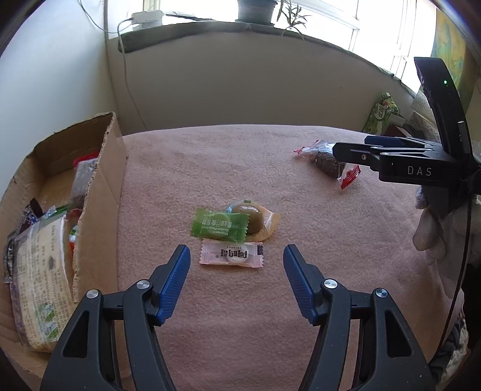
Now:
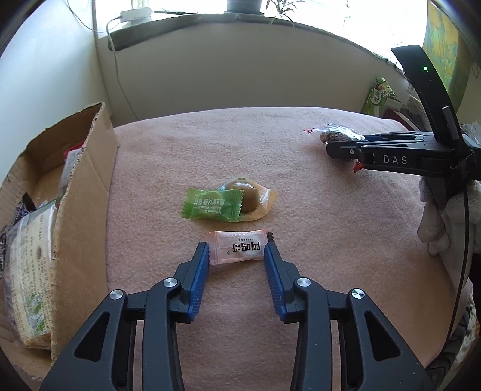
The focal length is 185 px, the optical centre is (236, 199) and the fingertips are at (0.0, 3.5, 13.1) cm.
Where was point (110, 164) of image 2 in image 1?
[120, 176]
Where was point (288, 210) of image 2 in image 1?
[289, 232]
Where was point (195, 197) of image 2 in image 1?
[203, 217]
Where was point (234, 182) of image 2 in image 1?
[240, 205]
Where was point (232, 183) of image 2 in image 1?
[238, 206]
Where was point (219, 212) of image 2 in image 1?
[226, 234]
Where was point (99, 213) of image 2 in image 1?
[111, 227]
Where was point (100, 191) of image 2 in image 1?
[112, 205]
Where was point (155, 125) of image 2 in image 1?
[164, 138]
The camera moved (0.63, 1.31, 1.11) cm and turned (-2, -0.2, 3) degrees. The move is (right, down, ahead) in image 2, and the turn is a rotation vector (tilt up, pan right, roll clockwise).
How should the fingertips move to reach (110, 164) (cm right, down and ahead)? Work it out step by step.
In image 1: (120, 176)
Lens distortion: too large to triangulate
Depth ≈ 15.9 cm
Right of the camera ≈ -13.3 cm
Down from the camera ≈ -3.6 cm
From the fingertips = (right, down, depth) - fingertips = (-13.3, -3.6, 15.9) - (0.0, 3.5, 13.1) = (-13.3, -7.1, 2.8) cm
Between the fingers? no
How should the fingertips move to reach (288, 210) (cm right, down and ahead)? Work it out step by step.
In image 1: (289, 232)
Lens distortion: too large to triangulate
Depth ≈ 14.9 cm
Right of the camera = (x - centre x) × depth / focal length = (288 - 236) × 14.9 / 185 = 4.2 cm
Down from the camera = (y - centre y) × depth / focal length = (210 - 199) × 14.9 / 185 = 0.9 cm
From the fingertips = (right, down, depth) - fingertips = (4.2, 0.9, 14.9) - (0.0, 3.5, 13.1) = (4.2, -2.6, 1.8) cm
Between the fingers? no
